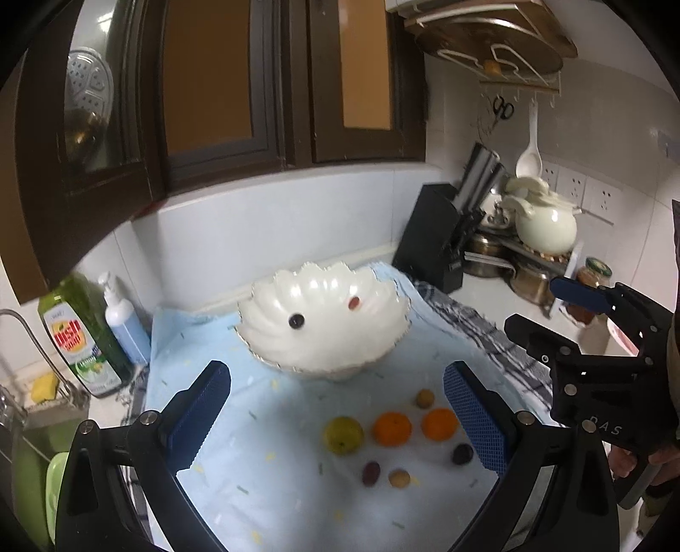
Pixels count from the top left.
**Question:** If I'm looking through this camera, how far away is the spot at pixel (450, 478)? Answer in cm. Number only.
**Answer:** 22.2

**Question:** What margin of depth does the spot at pixel (550, 241) have over the spot at pixel (218, 459)? Answer in cm. Number only.
**Answer:** 15.1

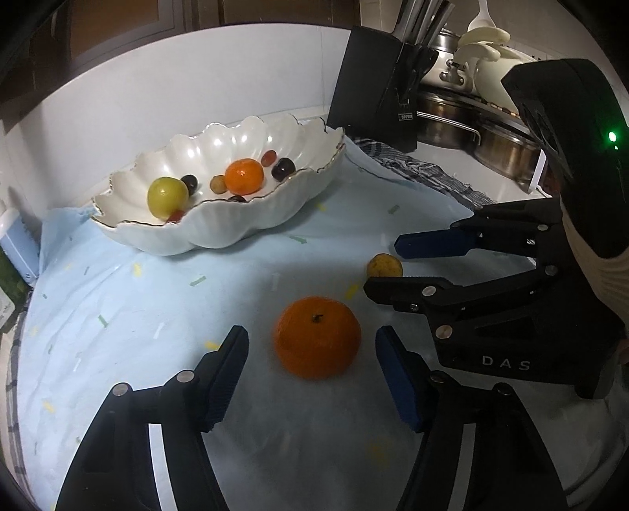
**Question:** If I'm looking through this camera, how far away is the spot at pixel (453, 291)? Answer in cm. Number only.
**Answer:** 9.3

**Question:** What margin of depth does the spot at pixel (443, 155) have over the spot at pixel (505, 319)? Answer in cm. Number only.
**Answer:** 31.1

